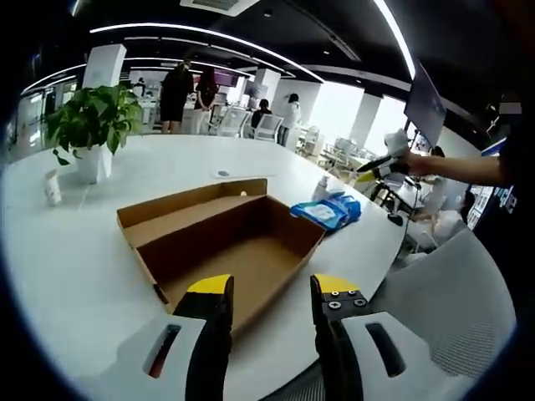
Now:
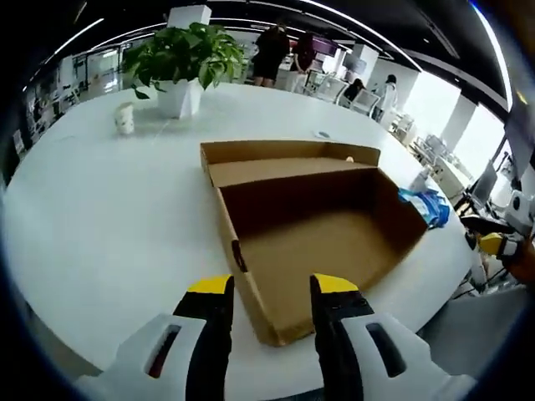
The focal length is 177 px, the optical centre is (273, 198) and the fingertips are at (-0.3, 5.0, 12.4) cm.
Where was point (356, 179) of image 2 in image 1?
[251, 209]
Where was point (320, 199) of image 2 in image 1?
[222, 235]
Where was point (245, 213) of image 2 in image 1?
[162, 262]
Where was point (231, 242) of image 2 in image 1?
[153, 285]
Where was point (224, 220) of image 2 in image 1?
[145, 273]
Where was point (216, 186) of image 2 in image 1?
[134, 247]
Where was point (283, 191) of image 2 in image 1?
[188, 238]
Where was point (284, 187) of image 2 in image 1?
[188, 234]
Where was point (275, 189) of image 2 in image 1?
[181, 238]
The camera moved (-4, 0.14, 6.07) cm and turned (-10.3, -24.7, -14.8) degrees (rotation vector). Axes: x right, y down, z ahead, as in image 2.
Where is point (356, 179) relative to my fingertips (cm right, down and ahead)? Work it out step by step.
Match in image 1: (251, 209)
Lens distortion: too large to triangulate
Estimated depth ~ 28.5 cm
Right of the camera ~ 14.5 cm
Down from the camera ~ -3.4 cm
Offset = (right, down, depth) - fingertips = (14.5, -3.4, 28.5) - (-0.3, 5.0, 12.4) = (14.8, -8.4, 16.1) cm
Is that point where the fingertips would close? no
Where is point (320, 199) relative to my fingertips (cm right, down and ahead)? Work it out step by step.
Match in image 1: (222, 235)
Lens distortion: too large to triangulate
Estimated depth ~ 28.5 cm
Right of the camera = (x - centre x) * depth / focal length = (320 - 273) * 28.5 / 177 = 7.6 cm
Down from the camera = (y - centre y) * depth / focal length = (199 - 198) * 28.5 / 177 = 0.2 cm
Offset = (right, down, depth) - fingertips = (7.6, 0.2, 28.5) - (-0.3, 5.0, 12.4) = (7.9, -4.8, 16.1) cm
Is that point where the fingertips would close? no
